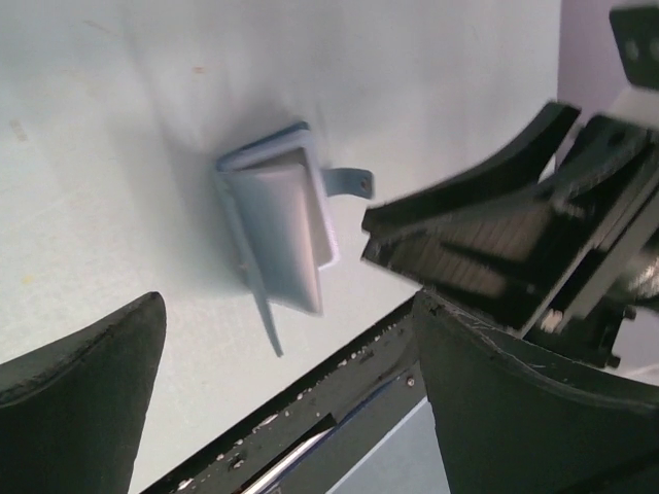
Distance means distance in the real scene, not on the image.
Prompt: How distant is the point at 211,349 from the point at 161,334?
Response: 172 mm.

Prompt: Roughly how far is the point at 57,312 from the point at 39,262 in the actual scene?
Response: 29 mm.

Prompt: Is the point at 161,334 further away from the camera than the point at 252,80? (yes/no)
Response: No.

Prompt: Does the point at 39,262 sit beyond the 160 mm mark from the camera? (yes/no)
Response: Yes.

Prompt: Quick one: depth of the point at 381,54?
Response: 366 mm.

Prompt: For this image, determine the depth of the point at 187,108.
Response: 258 mm.

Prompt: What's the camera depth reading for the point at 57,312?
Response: 227 mm.

